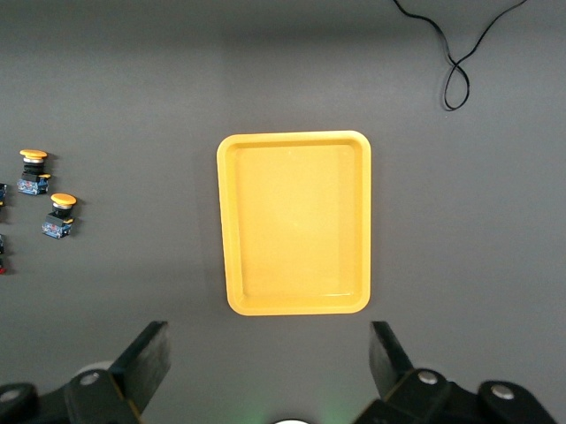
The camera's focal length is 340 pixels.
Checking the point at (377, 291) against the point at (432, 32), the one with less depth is the point at (432, 32).
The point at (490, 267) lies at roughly 64 cm from the camera.
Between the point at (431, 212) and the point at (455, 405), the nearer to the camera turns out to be the point at (455, 405).
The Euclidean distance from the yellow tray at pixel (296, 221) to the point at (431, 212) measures 25 cm.
